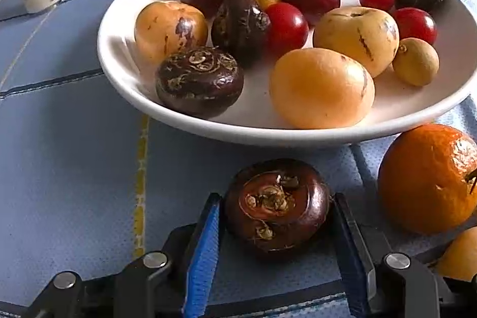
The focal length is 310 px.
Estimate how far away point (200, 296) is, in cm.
7.5
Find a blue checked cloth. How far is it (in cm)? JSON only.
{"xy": [26, 174], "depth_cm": 14.0}
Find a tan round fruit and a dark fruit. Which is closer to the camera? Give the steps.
Tan round fruit: pixel (320, 89), depth: about 11.4 cm
Dark fruit: pixel (198, 82), depth: about 13.6 cm
Depths: 11.4 < 13.6
Closer: tan round fruit
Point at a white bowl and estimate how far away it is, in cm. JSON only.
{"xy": [251, 114], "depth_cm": 15.2}
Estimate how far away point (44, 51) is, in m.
0.220
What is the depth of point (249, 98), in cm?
16.1
